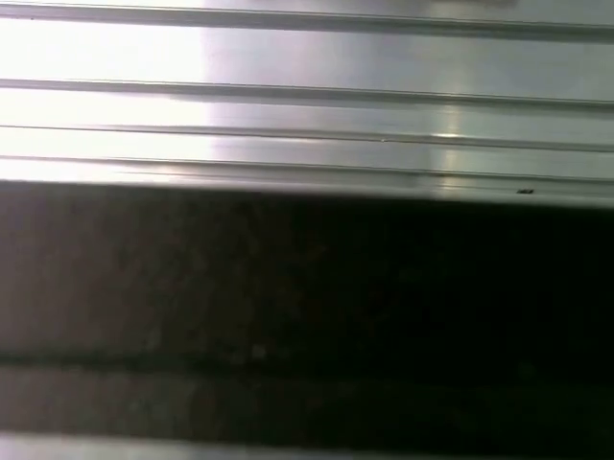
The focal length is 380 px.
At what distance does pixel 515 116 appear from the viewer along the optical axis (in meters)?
0.196

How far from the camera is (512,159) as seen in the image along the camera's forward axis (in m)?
0.197

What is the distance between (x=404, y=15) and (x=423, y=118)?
0.053 meters

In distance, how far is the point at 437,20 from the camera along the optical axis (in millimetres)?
194

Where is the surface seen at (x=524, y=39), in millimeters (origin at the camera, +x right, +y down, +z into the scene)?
(113, -100, 194)

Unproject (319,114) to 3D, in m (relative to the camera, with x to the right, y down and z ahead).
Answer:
(0.008, -0.062, 0.197)

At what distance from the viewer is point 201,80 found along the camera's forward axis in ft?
0.637

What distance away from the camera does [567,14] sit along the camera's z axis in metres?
0.193

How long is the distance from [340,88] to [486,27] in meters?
0.082

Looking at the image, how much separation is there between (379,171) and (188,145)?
0.102 meters

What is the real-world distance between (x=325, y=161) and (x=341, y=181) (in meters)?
0.015

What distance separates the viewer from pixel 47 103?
19.7 cm

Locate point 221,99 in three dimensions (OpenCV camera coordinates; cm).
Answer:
(-4.3, -7.0, 19.6)

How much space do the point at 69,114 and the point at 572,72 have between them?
26.2cm

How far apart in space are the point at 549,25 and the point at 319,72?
0.120 metres

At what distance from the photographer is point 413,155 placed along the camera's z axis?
0.649 feet

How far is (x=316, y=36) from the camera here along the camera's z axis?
194 mm

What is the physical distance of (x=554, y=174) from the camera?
0.646ft
